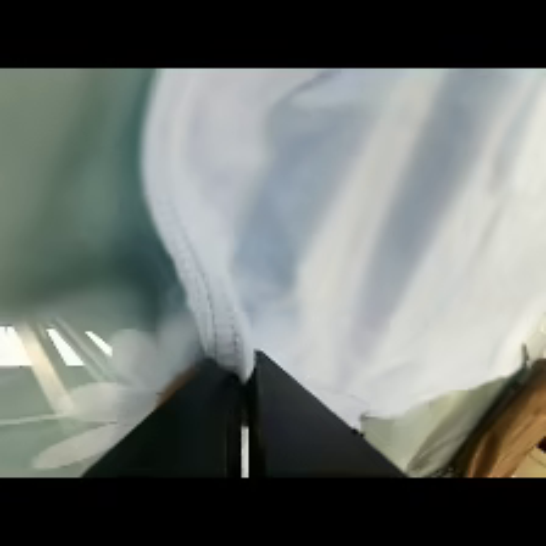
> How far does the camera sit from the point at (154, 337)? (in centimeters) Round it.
18 centimeters
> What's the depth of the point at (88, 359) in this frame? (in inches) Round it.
7 inches
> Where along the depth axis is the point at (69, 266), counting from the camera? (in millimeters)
145 millimeters
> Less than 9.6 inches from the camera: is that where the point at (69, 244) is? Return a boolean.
True
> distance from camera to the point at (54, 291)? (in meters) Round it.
0.15 meters
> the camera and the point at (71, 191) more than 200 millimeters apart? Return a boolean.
False
